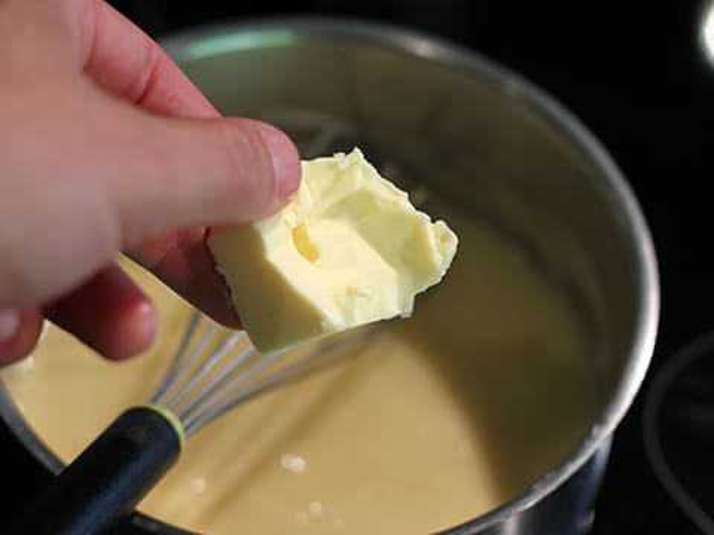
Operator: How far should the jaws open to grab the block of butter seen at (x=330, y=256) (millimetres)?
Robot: 53
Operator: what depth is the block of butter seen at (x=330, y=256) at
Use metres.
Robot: 0.346
